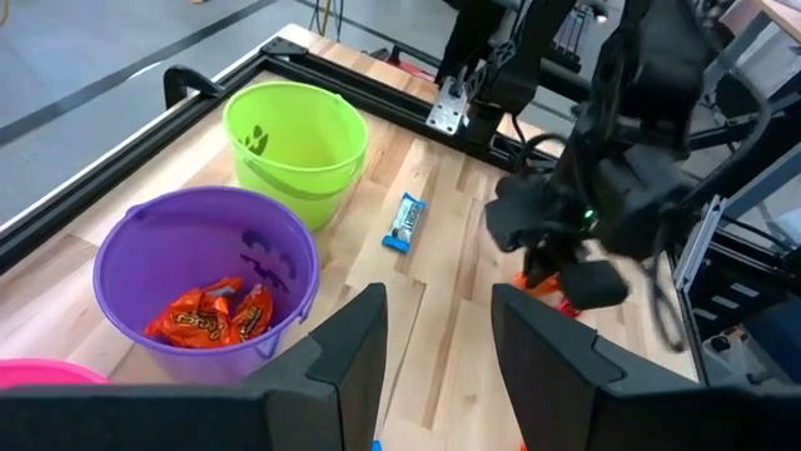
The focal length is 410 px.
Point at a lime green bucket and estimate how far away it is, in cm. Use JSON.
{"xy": [295, 129], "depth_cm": 49.4}
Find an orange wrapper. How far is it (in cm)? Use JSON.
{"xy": [254, 312], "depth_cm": 36.9}
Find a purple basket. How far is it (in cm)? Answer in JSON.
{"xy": [207, 233], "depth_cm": 35.8}
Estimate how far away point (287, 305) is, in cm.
37.3
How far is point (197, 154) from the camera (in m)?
0.50
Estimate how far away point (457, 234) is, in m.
0.55
